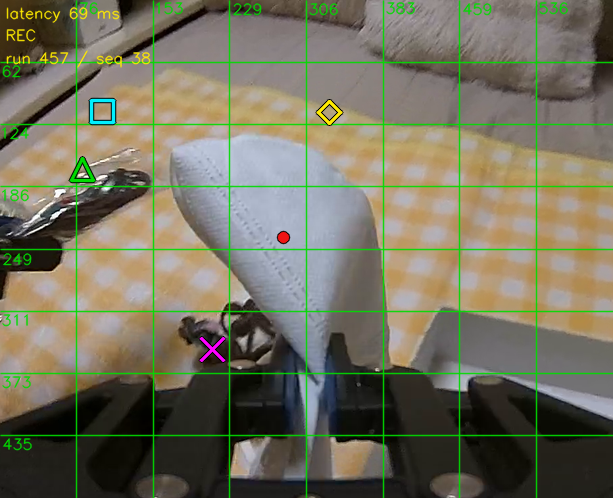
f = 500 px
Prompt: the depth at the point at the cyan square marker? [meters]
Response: 0.603 metres.

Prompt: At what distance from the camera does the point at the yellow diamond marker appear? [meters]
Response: 0.582 metres.

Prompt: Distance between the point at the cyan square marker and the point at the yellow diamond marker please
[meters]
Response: 0.294 metres.

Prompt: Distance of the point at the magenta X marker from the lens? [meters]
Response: 0.298 metres.

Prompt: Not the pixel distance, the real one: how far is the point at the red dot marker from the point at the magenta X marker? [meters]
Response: 0.190 metres.

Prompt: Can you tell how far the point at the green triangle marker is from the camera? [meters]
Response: 0.516 metres.

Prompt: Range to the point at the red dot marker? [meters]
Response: 0.127 metres.

